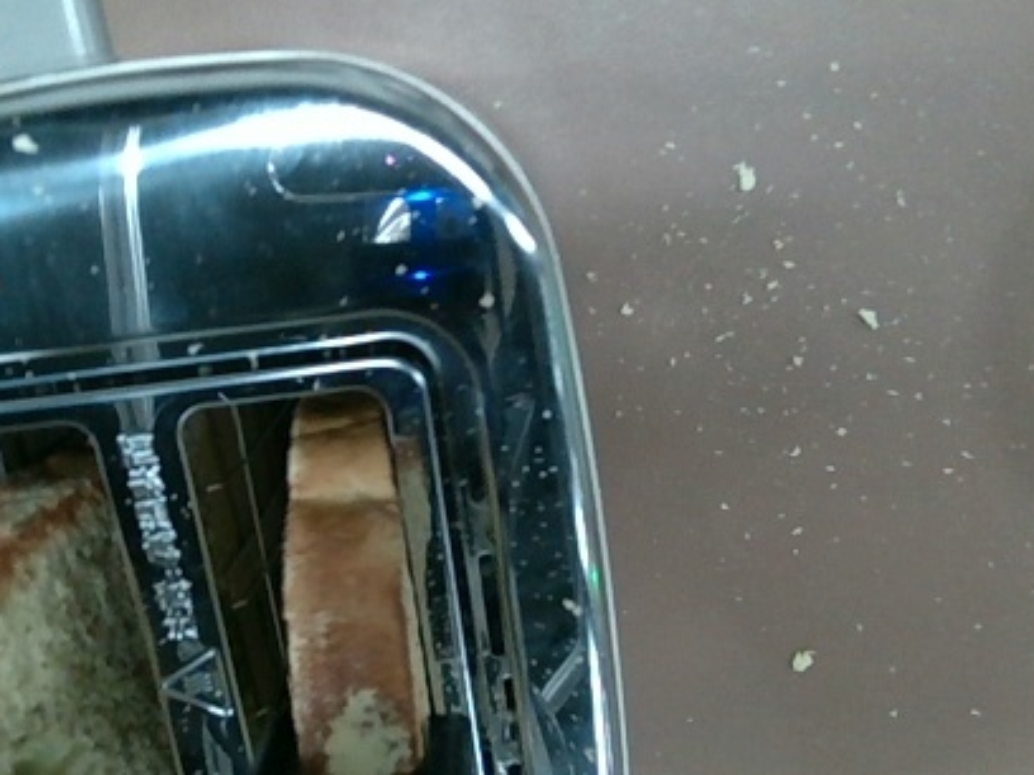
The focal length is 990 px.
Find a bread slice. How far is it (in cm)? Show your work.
Pixel: (353, 614)
Opposite edges: (293, 703), (424, 693)
Size in pixels = sqrt((424 - 293)**2 + (703 - 693)**2) = 131 px
Actual size ~ 1.8 cm
Distance = focal length * actual size / size in pixels = 990 * 1.8 / 131 = 13.6 cm
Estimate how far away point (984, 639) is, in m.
0.369
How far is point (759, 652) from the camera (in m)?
0.375
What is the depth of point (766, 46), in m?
0.313
